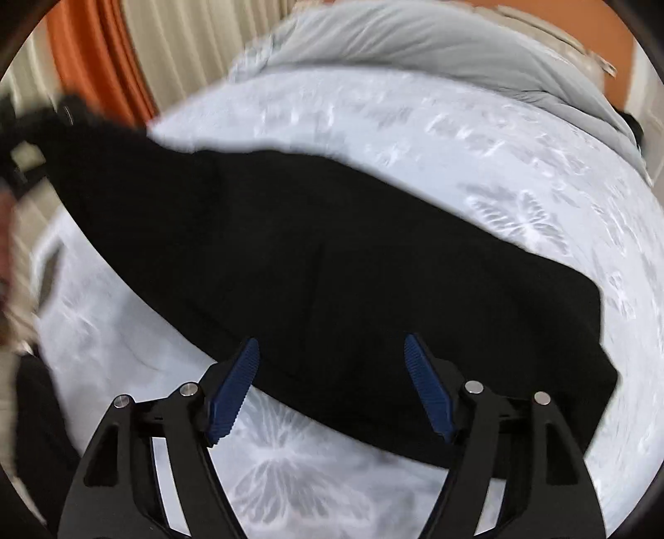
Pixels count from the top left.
Operator: Tell me the distance from the camera to the surface at <299, 171>. Measure in millimetres. Just the number.
Robot: 260
Operator: What's the difference between how far the bed at <477, 137> is and how far the surface at <341, 467> is from the camera? Measure in millimetres. Just the number.
Robot: 207
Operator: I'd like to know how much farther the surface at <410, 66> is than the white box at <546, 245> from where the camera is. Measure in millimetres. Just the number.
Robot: can't see any white box
